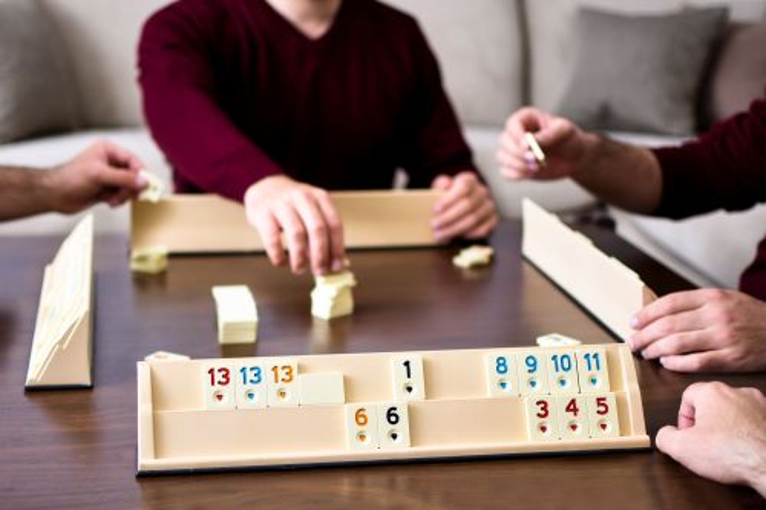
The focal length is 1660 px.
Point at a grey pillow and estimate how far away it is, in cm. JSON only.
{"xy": [641, 69], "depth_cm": 408.6}
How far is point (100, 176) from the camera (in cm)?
217.0
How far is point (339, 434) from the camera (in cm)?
160.3
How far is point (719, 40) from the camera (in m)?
4.14
